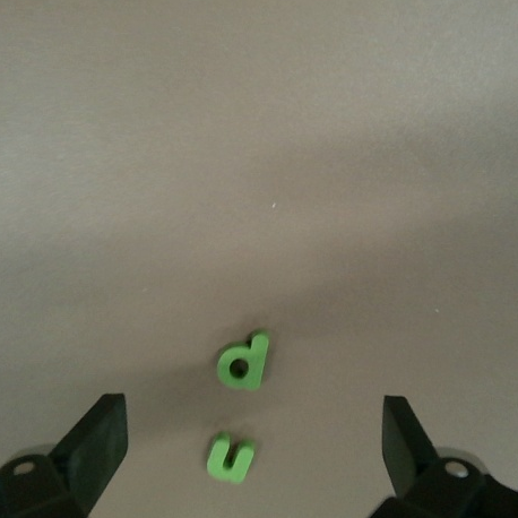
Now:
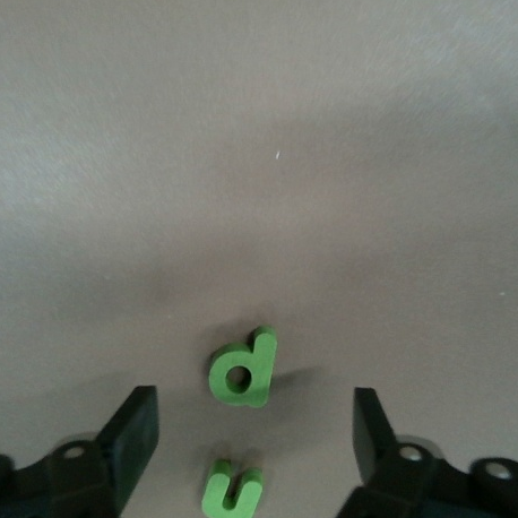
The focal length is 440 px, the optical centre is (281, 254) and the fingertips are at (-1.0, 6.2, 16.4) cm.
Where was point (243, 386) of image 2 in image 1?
[242, 373]
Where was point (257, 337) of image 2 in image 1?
[254, 337]
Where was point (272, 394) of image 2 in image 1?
[263, 380]
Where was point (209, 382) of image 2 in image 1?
[217, 369]
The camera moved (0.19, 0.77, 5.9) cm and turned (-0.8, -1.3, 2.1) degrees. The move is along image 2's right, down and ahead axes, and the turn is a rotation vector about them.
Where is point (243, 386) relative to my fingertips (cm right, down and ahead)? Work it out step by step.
Match in image 1: (242, 373)
Lens distortion: small
Without the rotation = (242, 373) rotated by (0.8, 1.3, -2.1) degrees = (256, 367)
Disparity in y = 367 − 386 = -19 px
Pixels from centre = 367 − 254 = 113 px
Depth = (focal length × move down − pixels from centre × move ahead) ÷ disparity = (440 × 0.77 − 113 × 5.9) ÷ (-19) = (338.8 − 666.7) ÷ (-19) = -327.9 ÷ (-19) = 17.3 cm
Right of the camera = (x − centre x) × depth ÷ focal length = (243 − 281) × 17.3 ÷ 440 = -1.5 cm
Down from the camera = (y − centre y) × depth ÷ focal length = (386 − 254) × 17.3 ÷ 440 = 5.2 cm
Offset = (right, down, depth) − fingertips = (-1.5, 5.2, 17.3) − (-1.0, 6.2, 16.4) = (-0.5, -1.0, 0.9) cm
Between the fingers? maybe
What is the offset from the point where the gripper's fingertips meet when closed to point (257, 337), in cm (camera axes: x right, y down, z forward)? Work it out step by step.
Match in image 1: (254, 337)
Lens distortion: small
Without the rotation = (254, 337) rotated by (0.8, 1.3, -2.1) degrees = (267, 331)
Disparity in x = 267 − 257 = 10 px
Pixels from centre = 267 − 281 = -14 px
Depth = (focal length × move right − pixels from centre × move ahead) ÷ disparity = (440 × 0.19 − (-14) × 5.9) ÷ 10 = (83.6 − (-82.6)) ÷ 10 = 166.2 ÷ 10 = 16.6 cm
Right of the camera = (x − centre x) × depth ÷ focal length = (257 − 281) × 16.6 ÷ 440 = -0.9 cm
Down from the camera = (y − centre y) × depth ÷ focal length = (337 − 254) × 16.6 ÷ 440 = 3.1 cm
Offset = (right, down, depth) − fingertips = (-0.9, 3.1, 16.6) − (-1.0, 6.2, 16.4) = (0.1, -3.1, 0.2) cm
Between the fingers? no
